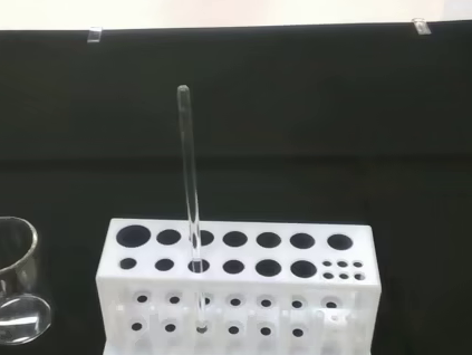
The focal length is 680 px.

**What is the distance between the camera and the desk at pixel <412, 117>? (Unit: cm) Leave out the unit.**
87.6

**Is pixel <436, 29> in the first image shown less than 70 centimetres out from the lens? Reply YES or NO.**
NO

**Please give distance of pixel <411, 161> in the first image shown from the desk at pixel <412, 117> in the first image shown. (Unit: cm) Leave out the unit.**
9.2

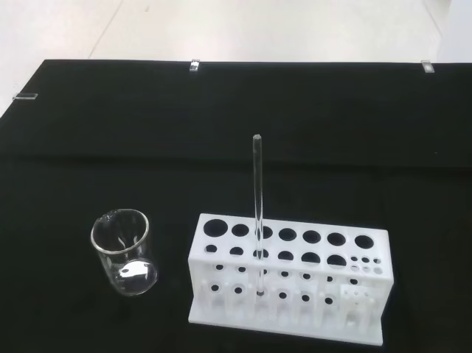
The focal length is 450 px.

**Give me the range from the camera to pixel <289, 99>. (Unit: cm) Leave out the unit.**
89.6

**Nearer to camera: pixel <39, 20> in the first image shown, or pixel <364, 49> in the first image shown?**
pixel <364, 49> in the first image shown

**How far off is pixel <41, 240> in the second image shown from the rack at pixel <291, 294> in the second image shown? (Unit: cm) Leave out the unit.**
36.3

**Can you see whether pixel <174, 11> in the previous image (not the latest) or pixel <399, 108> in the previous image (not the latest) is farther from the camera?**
pixel <174, 11> in the previous image (not the latest)

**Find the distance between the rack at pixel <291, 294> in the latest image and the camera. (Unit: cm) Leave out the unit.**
56.2

